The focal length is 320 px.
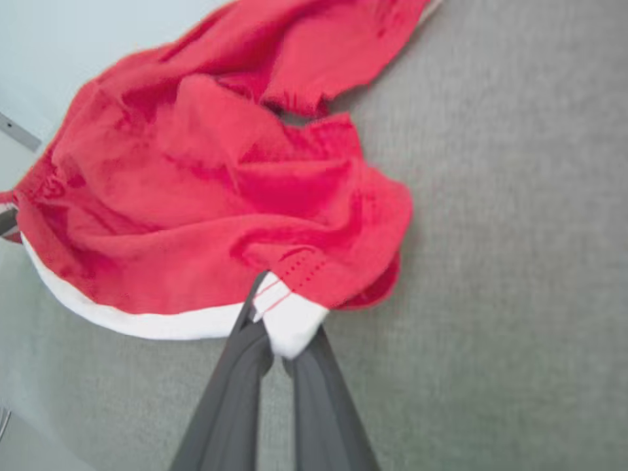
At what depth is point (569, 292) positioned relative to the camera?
0.107m

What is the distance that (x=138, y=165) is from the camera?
0.194 meters

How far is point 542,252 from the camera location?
11.4 cm

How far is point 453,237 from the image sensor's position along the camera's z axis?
12.6 cm

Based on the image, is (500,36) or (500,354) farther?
(500,36)

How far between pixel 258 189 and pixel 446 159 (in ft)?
0.269

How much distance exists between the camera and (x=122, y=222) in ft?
0.604

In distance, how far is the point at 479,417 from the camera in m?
0.108

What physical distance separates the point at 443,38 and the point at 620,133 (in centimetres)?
9.0

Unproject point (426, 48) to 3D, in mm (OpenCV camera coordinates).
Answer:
(57, -95, 168)

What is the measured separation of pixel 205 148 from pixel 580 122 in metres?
0.163

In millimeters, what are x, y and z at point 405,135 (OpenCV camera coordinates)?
(41, -45, 151)

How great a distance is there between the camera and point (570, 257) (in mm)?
110

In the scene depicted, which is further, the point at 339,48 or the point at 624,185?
the point at 339,48

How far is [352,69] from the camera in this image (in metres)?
0.164

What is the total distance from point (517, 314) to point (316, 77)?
0.446 ft
